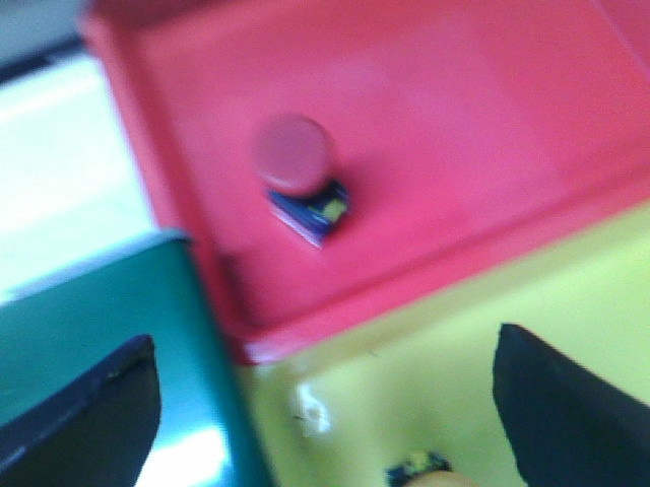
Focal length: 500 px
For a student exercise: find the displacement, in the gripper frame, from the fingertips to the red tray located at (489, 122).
Go 9.8 centimetres to the right, 2.6 centimetres up and 21.6 centimetres forward.
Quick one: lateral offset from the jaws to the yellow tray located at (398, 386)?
Close to 3.7 centimetres to the right.
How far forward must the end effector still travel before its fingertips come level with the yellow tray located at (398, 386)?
It's 12.3 centimetres.
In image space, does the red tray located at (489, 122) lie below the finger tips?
No.
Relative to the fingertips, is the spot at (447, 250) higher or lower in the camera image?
In the camera image, the spot at (447, 250) appears higher than the fingertips.
